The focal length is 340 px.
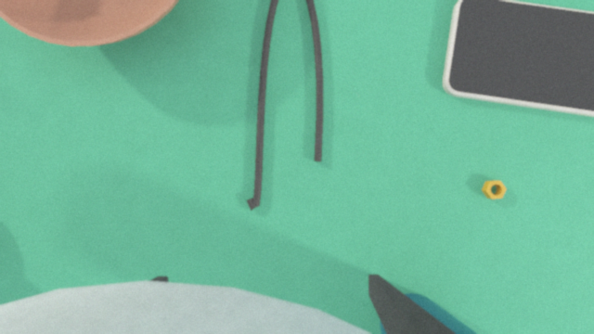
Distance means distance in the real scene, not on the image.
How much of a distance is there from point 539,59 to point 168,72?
0.904 ft

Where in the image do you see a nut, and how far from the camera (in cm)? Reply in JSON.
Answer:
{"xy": [498, 192], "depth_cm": 25.1}

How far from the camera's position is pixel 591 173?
25.3 centimetres

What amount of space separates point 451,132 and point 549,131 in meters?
0.073

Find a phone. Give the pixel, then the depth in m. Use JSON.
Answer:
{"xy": [522, 55], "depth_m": 0.246}

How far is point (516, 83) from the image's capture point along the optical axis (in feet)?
0.808

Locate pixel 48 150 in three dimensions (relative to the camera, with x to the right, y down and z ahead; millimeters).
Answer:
(-192, -13, 262)

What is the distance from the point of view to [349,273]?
257 mm

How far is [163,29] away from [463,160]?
0.818 feet

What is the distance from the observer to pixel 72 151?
26.2cm

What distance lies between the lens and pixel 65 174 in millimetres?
262

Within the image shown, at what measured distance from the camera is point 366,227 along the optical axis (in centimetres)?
25.7

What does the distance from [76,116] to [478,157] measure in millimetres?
309

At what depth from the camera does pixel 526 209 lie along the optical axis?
0.254 m

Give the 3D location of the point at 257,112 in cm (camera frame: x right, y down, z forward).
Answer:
(-3.0, -4.1, 25.4)

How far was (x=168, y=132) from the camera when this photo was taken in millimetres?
260
